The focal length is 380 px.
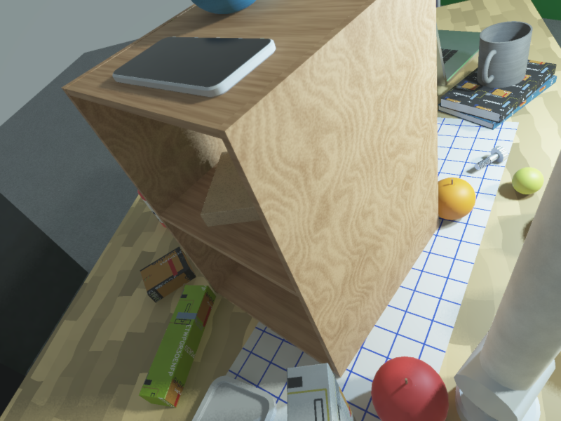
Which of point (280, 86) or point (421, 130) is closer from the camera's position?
point (280, 86)

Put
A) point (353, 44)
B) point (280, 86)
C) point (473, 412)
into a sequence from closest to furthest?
1. point (280, 86)
2. point (353, 44)
3. point (473, 412)

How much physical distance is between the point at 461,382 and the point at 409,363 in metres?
0.065

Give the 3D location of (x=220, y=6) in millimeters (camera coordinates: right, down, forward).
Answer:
(-60, -204, 383)

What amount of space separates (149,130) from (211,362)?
1.141 ft

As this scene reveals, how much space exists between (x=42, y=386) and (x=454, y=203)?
28.65 inches

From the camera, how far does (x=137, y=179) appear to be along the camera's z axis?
484 mm

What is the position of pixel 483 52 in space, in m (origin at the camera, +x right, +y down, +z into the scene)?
(0.396, -0.308, 0.745)

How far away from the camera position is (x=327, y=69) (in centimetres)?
29.1

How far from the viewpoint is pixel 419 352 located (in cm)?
49.7

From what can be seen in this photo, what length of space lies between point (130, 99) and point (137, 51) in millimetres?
120

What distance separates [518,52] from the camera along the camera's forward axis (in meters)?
0.714

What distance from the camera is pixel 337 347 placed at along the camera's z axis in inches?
18.36

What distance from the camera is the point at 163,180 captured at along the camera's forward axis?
1.682 ft

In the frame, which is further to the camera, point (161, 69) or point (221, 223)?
point (221, 223)

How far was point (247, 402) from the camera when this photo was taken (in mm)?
514

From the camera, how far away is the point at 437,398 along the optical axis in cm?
39.8
